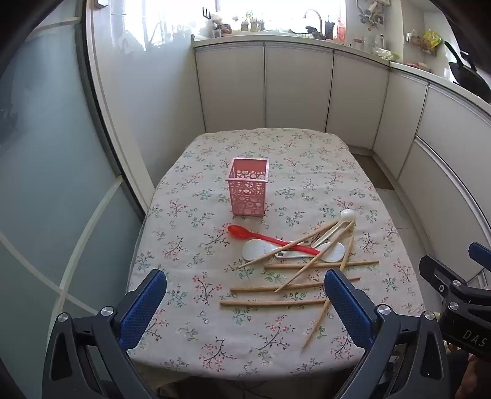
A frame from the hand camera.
With one ping from a sonar on the camera, would it pick up the echo off the worktop at (307,160) after the one off the white rice paddle at (255,249)?
(A) yes (B) no
Answer: A
Is the white spoon at (347,215) lost if only the right half of the frame is kept?
(A) yes (B) no
Answer: B
Suppose someone rolled the white spoon at (347,215) directly at the white rice paddle at (255,249). Would it head toward the right or left of the photo?
(A) left (B) right
Answer: A
